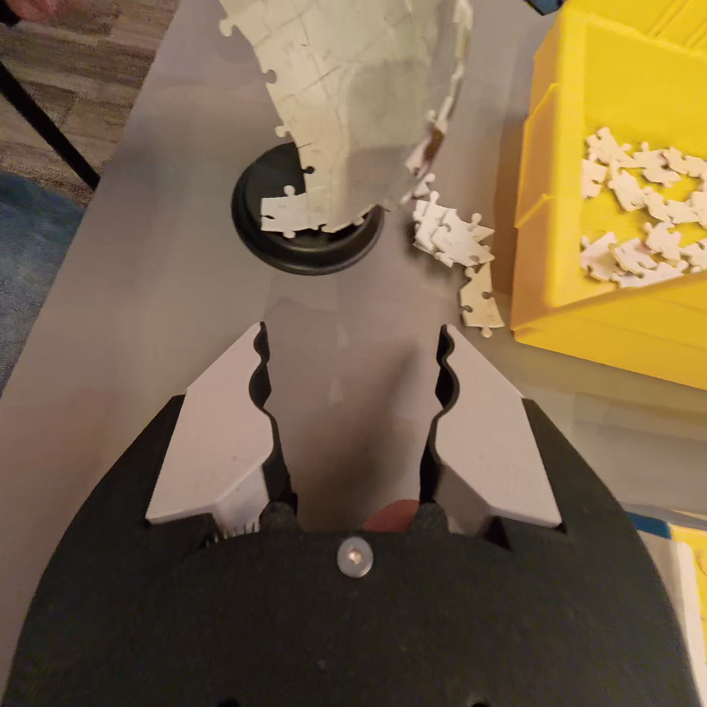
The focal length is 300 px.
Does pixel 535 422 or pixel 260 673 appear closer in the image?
pixel 260 673

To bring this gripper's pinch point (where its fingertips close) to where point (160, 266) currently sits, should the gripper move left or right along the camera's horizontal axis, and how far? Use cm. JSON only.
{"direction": "left", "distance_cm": 10.6}

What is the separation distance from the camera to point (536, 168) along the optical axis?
0.159 meters

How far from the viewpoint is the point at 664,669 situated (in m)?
0.042

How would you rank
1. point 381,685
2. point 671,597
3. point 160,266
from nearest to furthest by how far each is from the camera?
point 381,685, point 671,597, point 160,266

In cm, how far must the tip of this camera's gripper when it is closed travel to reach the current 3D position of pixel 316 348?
2.6

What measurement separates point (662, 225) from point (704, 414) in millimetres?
127

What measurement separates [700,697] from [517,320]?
14.0 centimetres

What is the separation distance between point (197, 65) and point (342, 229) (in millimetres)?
162

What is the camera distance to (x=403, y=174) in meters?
0.141

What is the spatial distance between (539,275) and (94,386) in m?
0.217

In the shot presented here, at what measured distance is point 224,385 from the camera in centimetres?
9.2

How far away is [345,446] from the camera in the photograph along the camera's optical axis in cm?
15.0

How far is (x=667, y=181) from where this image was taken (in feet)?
0.699

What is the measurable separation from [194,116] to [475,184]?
188 mm

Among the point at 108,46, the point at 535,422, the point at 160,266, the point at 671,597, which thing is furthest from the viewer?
the point at 108,46

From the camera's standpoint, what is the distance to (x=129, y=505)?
60mm

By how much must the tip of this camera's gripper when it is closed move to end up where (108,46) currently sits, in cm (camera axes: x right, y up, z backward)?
(-87.1, 107.7, -90.1)

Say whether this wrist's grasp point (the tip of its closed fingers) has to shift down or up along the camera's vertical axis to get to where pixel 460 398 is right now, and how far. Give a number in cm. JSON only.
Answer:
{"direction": "down", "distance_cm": 2.8}

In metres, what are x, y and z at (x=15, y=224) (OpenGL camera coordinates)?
(-0.202, 0.077, -0.178)

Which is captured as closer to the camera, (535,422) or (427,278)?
(535,422)

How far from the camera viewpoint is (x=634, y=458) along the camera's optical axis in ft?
0.541

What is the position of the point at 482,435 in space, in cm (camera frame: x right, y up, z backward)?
(3.3, -2.1, -7.7)

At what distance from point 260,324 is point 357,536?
105mm

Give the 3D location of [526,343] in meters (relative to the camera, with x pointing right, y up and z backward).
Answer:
(0.100, 0.006, -0.171)

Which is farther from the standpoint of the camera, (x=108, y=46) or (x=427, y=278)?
(x=108, y=46)

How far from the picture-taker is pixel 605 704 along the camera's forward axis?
37 mm
